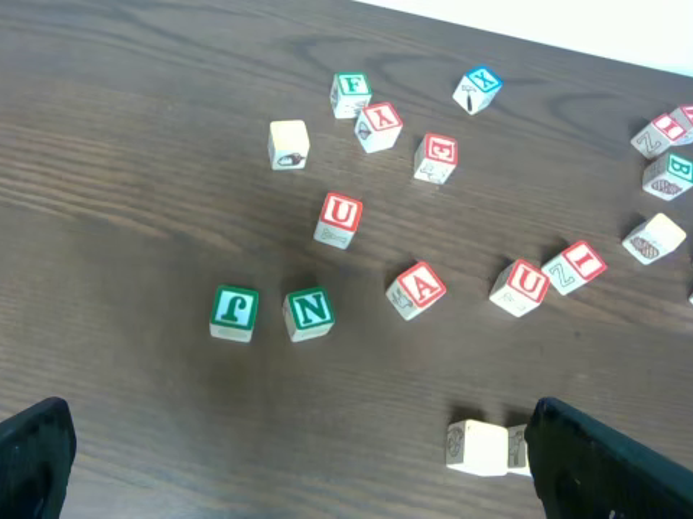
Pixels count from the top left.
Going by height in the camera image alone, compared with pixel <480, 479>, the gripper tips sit higher.
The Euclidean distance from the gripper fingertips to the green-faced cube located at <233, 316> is 23.7 cm.
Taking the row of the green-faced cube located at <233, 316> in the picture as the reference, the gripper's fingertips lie below it.
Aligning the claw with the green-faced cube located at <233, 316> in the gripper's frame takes 4.4 cm to the left and 10.7 cm down.
